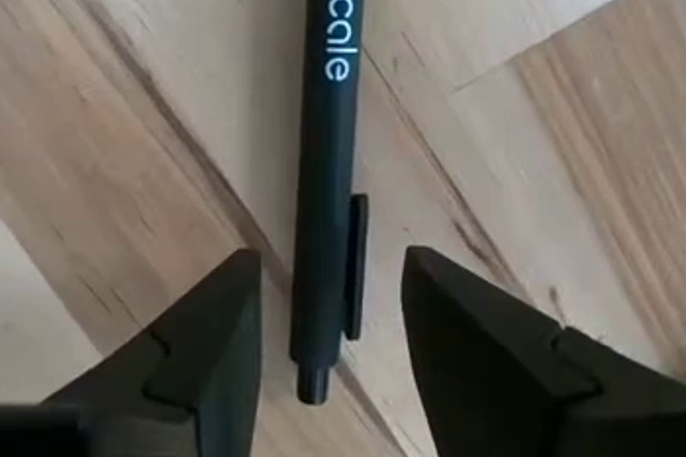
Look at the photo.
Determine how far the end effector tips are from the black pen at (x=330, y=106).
The gap is 3.0 cm.
